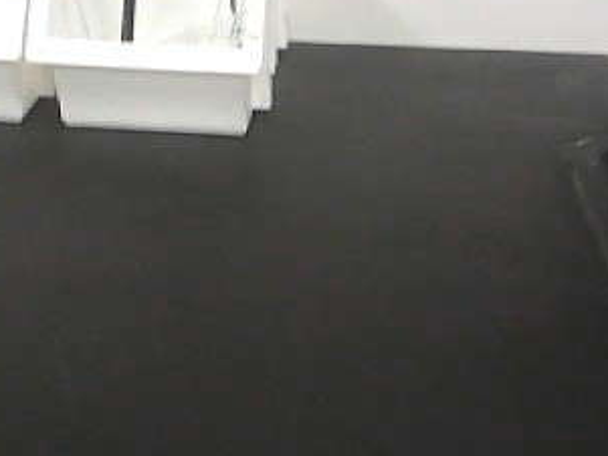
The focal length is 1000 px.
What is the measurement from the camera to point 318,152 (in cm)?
67.5

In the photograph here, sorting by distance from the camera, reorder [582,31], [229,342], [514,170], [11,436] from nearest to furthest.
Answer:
[11,436] < [229,342] < [514,170] < [582,31]

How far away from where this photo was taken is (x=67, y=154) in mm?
660

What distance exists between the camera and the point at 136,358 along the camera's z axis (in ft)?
1.527

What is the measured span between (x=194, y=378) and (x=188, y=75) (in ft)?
0.893

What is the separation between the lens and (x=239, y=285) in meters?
0.525

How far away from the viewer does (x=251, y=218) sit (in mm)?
589

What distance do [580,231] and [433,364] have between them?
16.8cm

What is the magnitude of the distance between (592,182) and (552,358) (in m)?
0.202

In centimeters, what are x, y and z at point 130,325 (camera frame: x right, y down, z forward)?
(-8.6, 4.9, 48.8)

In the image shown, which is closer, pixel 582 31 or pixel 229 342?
pixel 229 342

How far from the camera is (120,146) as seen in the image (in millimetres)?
671

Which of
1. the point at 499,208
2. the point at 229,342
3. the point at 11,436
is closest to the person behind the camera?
the point at 11,436

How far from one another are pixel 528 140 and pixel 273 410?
34.6 cm

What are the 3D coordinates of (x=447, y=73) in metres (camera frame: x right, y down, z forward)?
(0.115, -0.123, 0.812)

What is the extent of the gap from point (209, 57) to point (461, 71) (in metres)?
0.252

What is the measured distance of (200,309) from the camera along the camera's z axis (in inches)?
19.79

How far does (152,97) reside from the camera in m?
0.679

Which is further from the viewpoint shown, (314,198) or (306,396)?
(314,198)

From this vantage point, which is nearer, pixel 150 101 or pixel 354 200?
pixel 354 200

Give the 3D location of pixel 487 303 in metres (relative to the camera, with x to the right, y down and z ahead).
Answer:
(0.095, 0.040, 0.517)

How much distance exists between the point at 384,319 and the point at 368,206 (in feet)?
0.403

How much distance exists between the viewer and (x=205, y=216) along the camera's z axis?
23.20 inches
